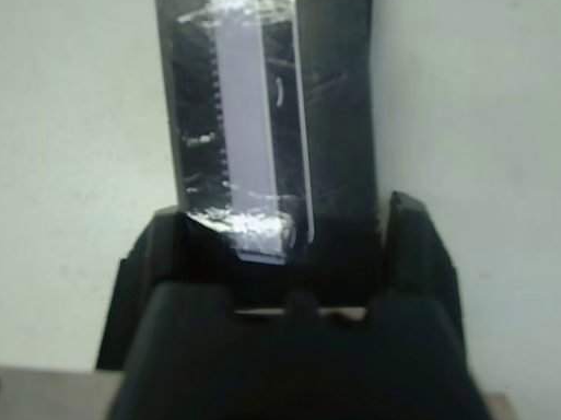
Quick check: how far is the lid at (261,111) from the point at (4,73)? (Unit: cm) Round it. Just the number.

15

Estimate depth: the lid at (261,111). (Unit: cm) Round it. Just the number.

9

Report the depth value at the point at (288,140). (Unit: cm) Round it. Just the number.

9

With the point at (106,281) as zero, what's the depth of the point at (39,146)? (Unit: cm) Round it. Just the number.

2

How far apart, point to point, are the point at (39,146) and the point at (322,248)? (Unit: cm) Round it. Just the number.

13

Compute the depth of the point at (542,253) in camera coordinates. (Unit: cm) Round it. Just the number.

11

quick q: the point at (322,248) under 4 cm from the cam? Reply YES or NO.

NO

the depth at the point at (4,73)? (Unit: cm) Round it. Just the number.

16

